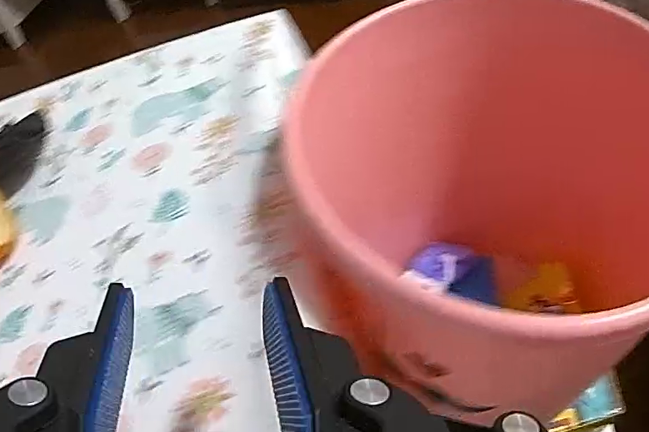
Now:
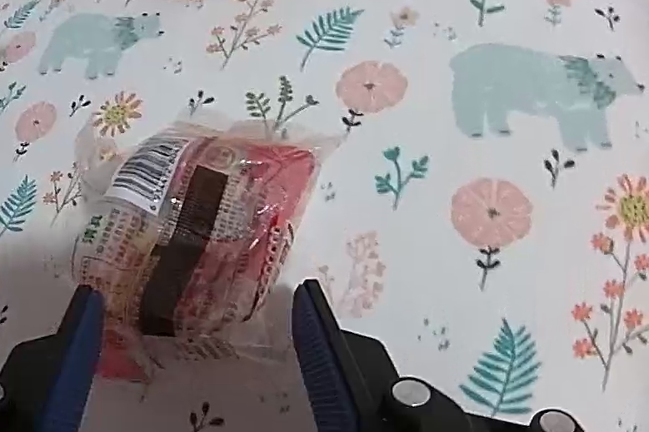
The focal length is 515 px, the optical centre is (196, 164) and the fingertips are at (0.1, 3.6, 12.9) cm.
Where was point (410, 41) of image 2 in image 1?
[59, 323]
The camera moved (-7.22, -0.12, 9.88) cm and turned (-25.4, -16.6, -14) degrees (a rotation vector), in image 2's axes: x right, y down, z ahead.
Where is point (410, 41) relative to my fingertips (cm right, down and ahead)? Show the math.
Same point in image 1: (59, 323)
Lens distortion: too large to triangulate
Depth by eye ≈ 16.2 cm
Right of the camera ≈ 7.3 cm
Down from the camera ≈ -4.2 cm
From the fingertips = (right, down, depth) - fingertips = (7.3, -4.2, 16.2) - (0.1, 3.6, 12.9) = (7.2, -7.8, 3.3) cm
Is that point where the fingertips would close? no
